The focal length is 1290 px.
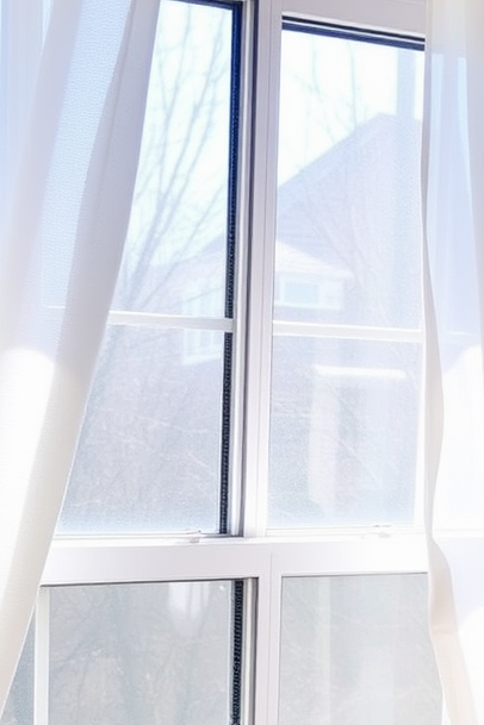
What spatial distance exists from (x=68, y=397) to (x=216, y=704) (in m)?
0.58

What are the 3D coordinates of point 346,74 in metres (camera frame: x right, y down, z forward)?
(0.14, -0.37, 1.76)

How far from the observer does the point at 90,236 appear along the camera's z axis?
1.24 m

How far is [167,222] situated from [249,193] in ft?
0.36

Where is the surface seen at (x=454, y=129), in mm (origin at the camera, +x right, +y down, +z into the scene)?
(236, -255, 1485)

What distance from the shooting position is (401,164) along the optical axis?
1788 millimetres

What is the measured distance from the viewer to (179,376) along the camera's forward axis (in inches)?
63.8

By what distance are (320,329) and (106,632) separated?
0.48 meters

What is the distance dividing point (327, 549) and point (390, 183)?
50 centimetres

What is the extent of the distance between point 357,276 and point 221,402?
0.26 metres

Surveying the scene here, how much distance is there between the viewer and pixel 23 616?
119cm

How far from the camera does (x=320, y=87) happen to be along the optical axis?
1736 mm

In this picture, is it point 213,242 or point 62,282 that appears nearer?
point 62,282

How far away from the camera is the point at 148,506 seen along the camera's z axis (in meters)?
1.59

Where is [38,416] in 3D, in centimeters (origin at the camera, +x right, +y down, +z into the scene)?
(-19, 5, 122)

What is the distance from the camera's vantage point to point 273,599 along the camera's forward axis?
5.33ft

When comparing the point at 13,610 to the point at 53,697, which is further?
the point at 53,697

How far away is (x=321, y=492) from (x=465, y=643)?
0.33 m

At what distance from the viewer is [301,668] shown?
1.67 metres

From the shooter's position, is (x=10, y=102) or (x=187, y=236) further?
(x=187, y=236)

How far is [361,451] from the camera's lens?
1.73 meters
